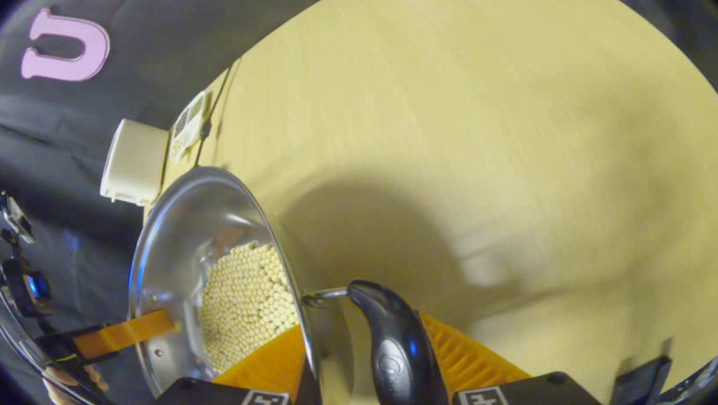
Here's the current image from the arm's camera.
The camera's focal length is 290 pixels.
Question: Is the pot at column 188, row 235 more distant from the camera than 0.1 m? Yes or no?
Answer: yes

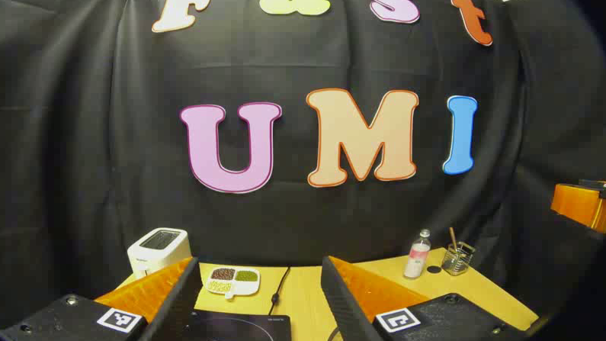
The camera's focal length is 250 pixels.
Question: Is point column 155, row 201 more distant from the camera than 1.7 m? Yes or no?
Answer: no

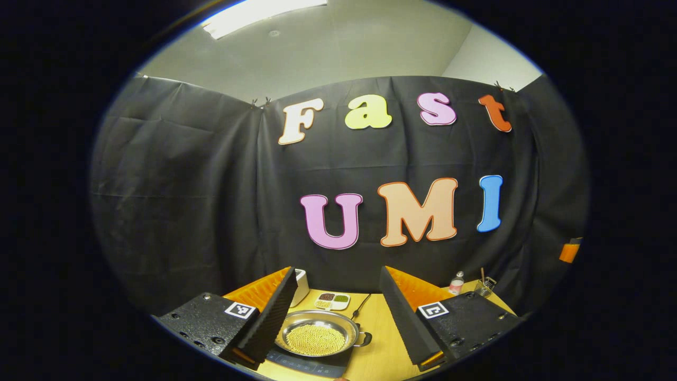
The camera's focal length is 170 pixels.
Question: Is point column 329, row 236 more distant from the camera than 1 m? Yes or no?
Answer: no

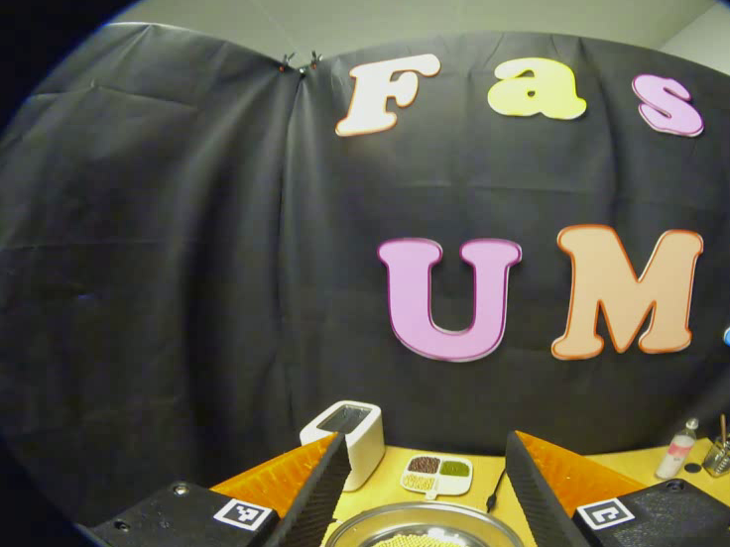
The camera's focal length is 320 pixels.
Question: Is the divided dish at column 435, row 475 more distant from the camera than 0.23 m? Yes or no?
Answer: yes

